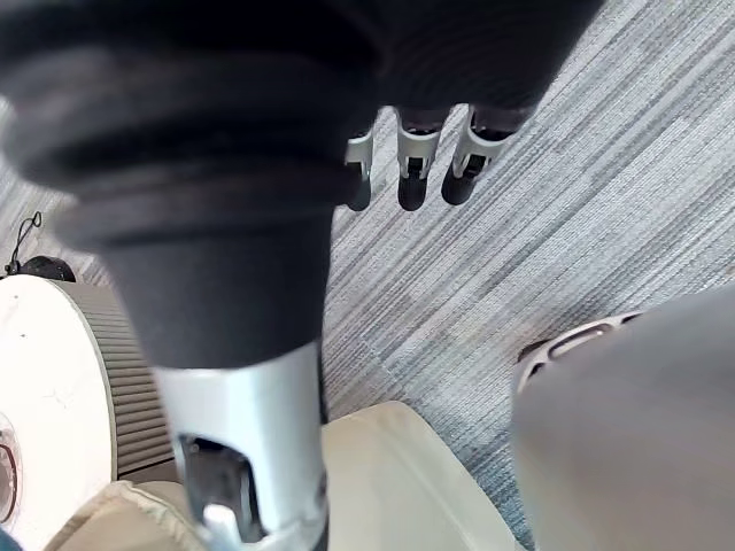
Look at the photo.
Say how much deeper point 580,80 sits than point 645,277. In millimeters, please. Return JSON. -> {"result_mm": 79}
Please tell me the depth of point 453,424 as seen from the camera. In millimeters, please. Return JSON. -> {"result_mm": 570}
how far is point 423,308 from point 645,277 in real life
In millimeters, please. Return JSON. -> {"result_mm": 328}
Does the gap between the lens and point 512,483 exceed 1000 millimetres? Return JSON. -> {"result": false}
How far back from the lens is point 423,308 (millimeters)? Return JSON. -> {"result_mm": 624}
